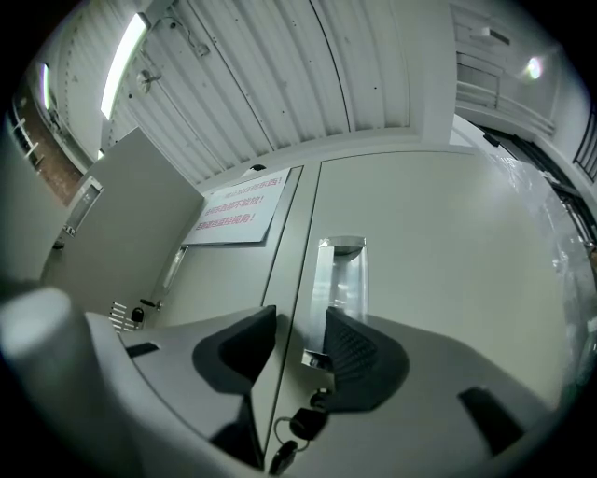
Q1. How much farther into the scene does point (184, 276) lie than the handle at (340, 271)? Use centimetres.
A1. 6.3

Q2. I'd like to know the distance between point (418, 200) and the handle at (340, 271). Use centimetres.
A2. 11.7

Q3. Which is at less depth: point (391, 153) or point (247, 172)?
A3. point (391, 153)

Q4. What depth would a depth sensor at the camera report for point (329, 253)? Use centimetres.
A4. 12.7

